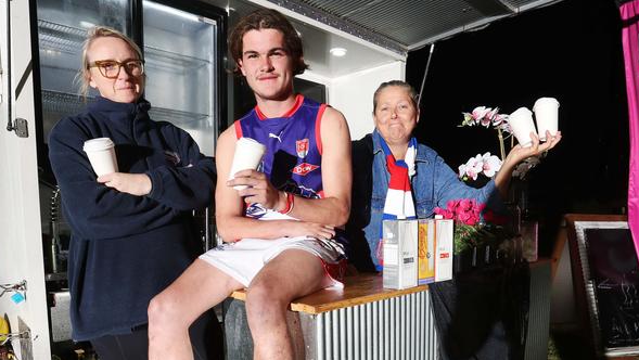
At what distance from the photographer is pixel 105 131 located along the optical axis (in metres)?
1.21

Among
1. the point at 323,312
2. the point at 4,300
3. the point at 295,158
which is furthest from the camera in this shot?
the point at 4,300

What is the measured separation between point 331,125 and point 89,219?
0.77 m

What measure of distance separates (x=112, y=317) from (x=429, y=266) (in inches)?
39.6

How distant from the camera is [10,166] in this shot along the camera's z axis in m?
2.24

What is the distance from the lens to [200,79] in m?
3.58

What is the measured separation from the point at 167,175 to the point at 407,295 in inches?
33.8

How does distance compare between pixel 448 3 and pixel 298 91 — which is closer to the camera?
pixel 448 3

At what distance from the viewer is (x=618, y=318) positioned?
7.63 ft

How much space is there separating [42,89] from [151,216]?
2.15m

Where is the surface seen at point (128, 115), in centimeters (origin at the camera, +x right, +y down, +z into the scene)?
(-61, -21, 125)

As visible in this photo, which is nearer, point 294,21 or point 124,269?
point 124,269

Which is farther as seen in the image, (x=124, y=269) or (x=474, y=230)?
(x=474, y=230)

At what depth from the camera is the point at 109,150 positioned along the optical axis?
104 centimetres

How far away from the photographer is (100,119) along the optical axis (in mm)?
1225

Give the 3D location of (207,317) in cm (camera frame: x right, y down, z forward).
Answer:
(-37, 46, 131)

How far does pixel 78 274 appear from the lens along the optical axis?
1.14 meters

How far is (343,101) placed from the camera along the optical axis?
5.16 meters

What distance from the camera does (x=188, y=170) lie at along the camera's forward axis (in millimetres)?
1262

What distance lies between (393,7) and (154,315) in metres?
3.42

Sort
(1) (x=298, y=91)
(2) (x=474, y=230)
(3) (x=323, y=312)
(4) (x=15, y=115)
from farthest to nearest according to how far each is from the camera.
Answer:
(1) (x=298, y=91), (4) (x=15, y=115), (2) (x=474, y=230), (3) (x=323, y=312)

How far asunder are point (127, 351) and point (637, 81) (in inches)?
110

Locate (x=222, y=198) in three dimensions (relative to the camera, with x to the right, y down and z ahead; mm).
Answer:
(-321, 63, 1303)
